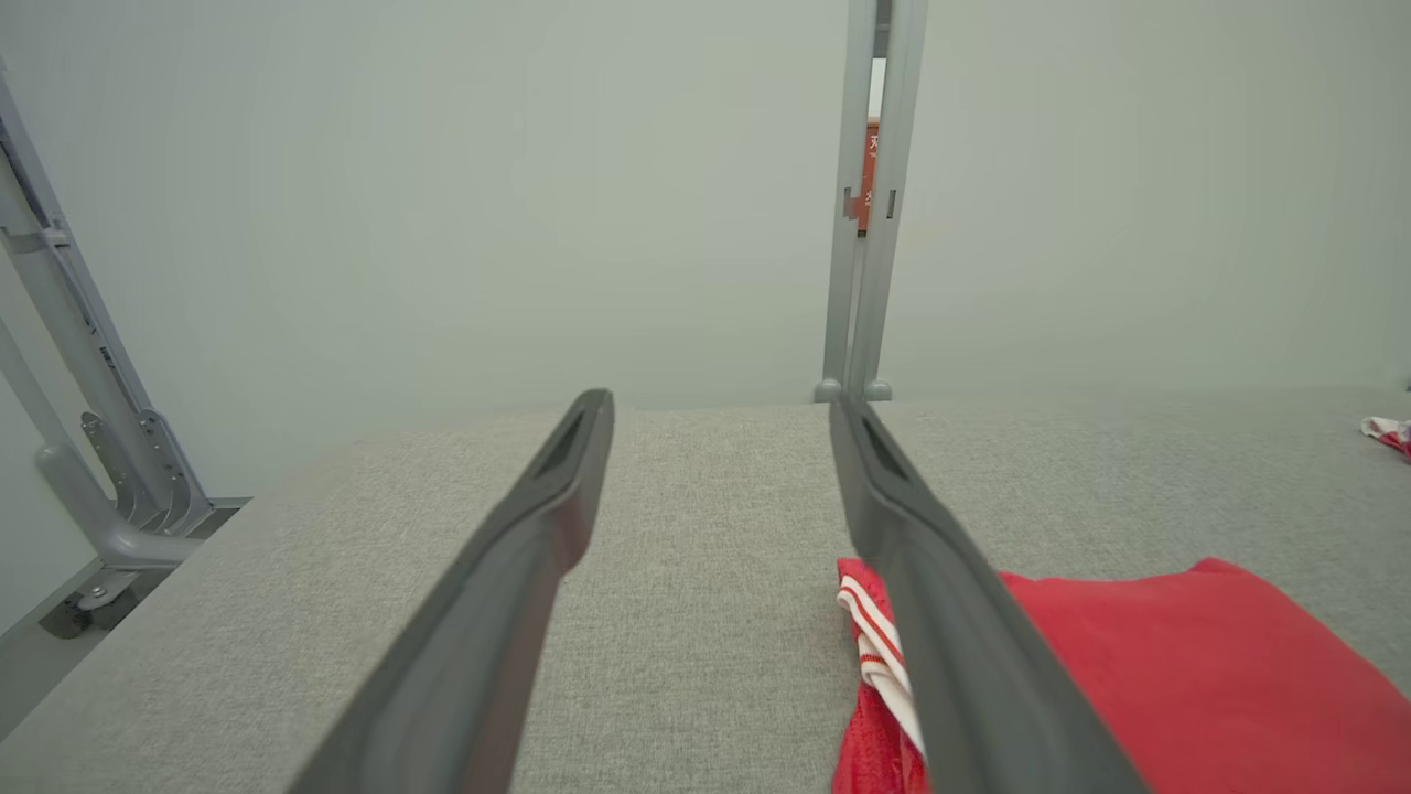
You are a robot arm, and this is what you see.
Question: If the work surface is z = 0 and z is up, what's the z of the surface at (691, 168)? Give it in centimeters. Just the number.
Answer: 15.9

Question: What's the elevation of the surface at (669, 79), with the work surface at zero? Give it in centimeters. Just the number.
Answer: 25.4

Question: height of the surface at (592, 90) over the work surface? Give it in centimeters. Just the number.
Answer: 24.8

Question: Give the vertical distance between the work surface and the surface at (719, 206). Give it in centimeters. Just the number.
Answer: 11.2

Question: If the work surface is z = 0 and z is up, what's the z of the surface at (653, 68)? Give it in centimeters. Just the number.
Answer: 26.6

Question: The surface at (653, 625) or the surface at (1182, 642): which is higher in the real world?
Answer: surface at (1182, 642)

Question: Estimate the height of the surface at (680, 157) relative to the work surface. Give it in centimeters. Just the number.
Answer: 17.2

